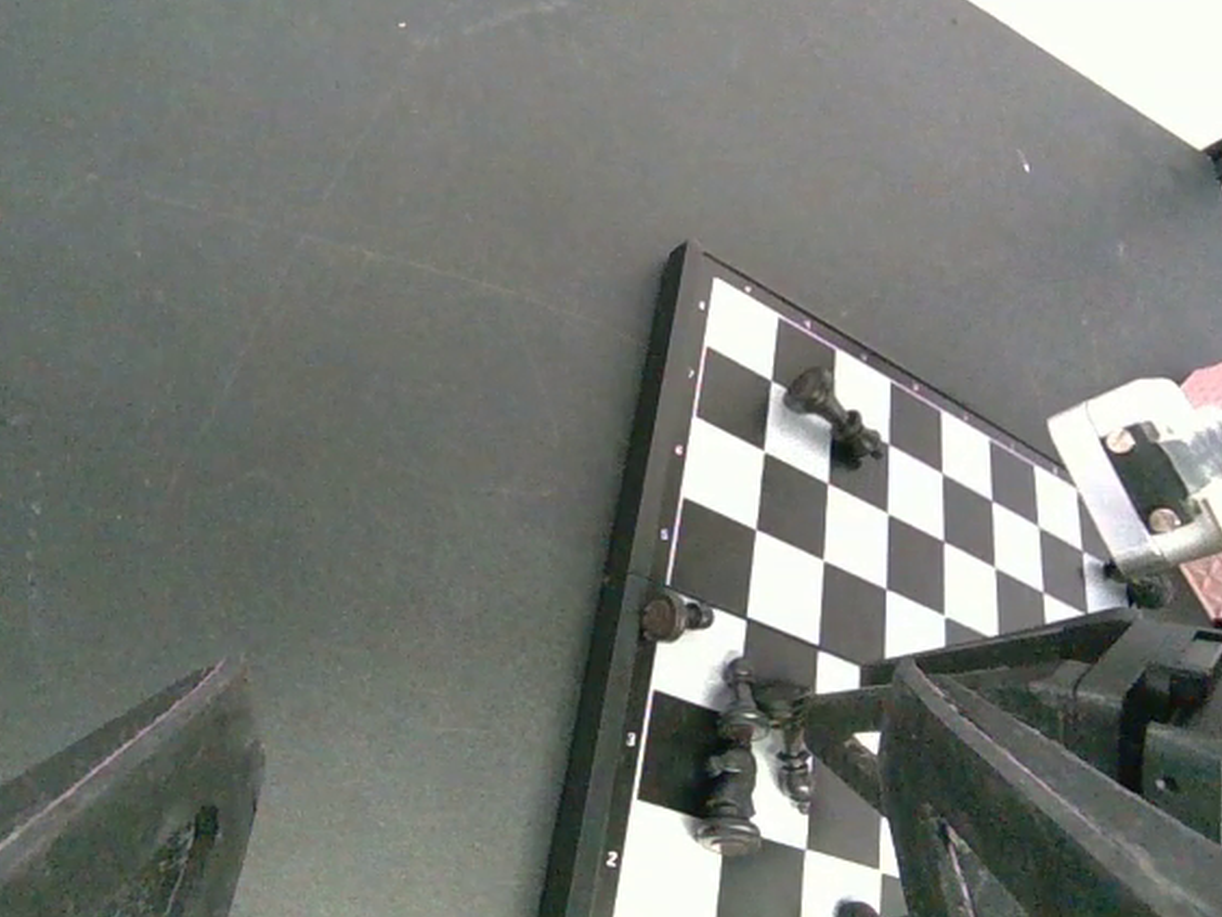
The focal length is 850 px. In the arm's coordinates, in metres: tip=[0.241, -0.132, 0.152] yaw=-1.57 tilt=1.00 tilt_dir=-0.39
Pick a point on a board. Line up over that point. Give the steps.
Board: at (828, 549)
Spot straight below the gripper: (272, 772)
Offset right in the image ~ 0.181 m
Offset up in the image ~ 0.081 m
Image right, in the arm's axes = (cos(yaw), sin(yaw)) = (cos(-1.57), sin(-1.57)) = (0.001, -1.000)
Image up, in the arm's axes = (-sin(yaw), cos(yaw)) = (1.000, 0.001)
Move = offset right * image right + offset up * image up = 0.181 * (0.001, -1.000) + 0.081 * (1.000, 0.001) = (0.081, -0.181) m
Goal = tip + move = (0.241, -0.132) + (0.081, -0.181) = (0.322, -0.313) m
Distance to move = sqrt(0.081**2 + (-0.181)**2) = 0.198 m
Already lined up (within 0.02 m)? 0.198 >= 0.02, so no
